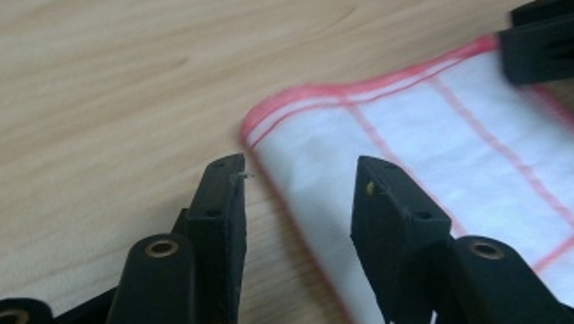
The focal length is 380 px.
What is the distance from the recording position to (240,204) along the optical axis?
0.092 m

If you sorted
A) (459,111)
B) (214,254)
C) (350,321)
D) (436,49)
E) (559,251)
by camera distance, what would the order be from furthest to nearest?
(436,49), (459,111), (559,251), (350,321), (214,254)

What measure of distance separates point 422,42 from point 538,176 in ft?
0.278

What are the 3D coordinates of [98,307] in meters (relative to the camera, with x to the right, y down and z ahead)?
(-0.033, 0.026, 0.064)

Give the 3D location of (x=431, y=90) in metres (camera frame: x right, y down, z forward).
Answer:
(0.064, -0.032, 0.174)

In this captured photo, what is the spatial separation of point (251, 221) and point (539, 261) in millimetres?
99

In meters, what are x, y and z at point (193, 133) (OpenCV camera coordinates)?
(-0.036, -0.011, 0.142)

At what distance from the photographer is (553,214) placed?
146 mm

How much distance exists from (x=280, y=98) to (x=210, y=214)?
8.6cm

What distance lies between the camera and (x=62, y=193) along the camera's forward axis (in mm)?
120

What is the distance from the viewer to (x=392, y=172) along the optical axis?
0.094 metres

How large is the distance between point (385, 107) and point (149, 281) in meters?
0.128

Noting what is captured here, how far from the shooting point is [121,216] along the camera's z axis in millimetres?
118

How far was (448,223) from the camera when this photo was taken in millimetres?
74

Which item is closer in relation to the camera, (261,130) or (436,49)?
(261,130)

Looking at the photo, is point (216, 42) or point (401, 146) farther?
point (216, 42)

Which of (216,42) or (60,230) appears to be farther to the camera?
(216,42)

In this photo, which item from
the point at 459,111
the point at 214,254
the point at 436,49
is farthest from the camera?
the point at 436,49

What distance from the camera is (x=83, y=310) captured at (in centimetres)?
6.3

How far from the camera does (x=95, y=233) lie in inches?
4.47

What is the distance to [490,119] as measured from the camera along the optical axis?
0.559ft

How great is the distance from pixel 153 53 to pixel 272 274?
0.359 feet

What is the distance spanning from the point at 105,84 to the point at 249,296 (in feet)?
0.335
